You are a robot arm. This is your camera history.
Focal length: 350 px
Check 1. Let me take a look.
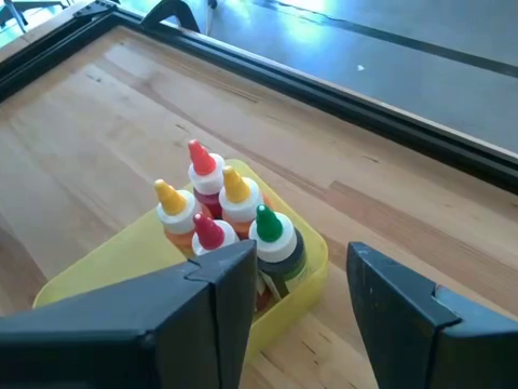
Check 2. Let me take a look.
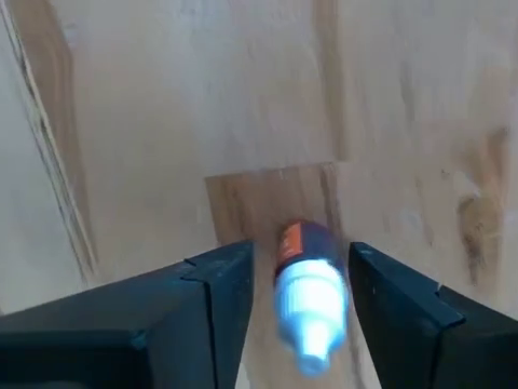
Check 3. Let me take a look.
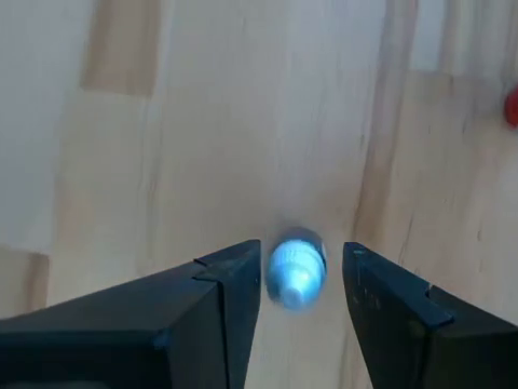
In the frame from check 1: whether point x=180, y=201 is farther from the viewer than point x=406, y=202 No
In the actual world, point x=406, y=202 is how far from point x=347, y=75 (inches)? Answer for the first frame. About 61.3 inches
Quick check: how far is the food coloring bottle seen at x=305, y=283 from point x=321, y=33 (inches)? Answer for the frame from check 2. About 2.6 inches
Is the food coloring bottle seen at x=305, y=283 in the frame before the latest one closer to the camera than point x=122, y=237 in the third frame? Yes
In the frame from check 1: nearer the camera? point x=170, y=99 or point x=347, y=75 Point x=170, y=99
